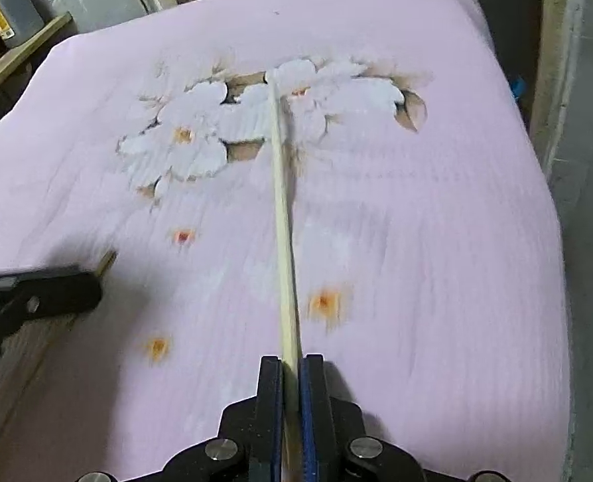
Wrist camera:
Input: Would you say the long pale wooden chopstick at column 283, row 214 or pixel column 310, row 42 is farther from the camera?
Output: Pixel column 310, row 42.
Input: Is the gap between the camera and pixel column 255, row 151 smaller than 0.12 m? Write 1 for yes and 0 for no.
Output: 0
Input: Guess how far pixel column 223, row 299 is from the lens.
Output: 0.147 m.
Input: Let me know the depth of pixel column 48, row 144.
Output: 0.282 m.
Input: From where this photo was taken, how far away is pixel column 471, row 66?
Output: 0.205 m.
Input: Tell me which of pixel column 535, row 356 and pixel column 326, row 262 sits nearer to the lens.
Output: Pixel column 535, row 356.
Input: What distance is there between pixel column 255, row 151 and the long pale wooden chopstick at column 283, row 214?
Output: 0.052 m.
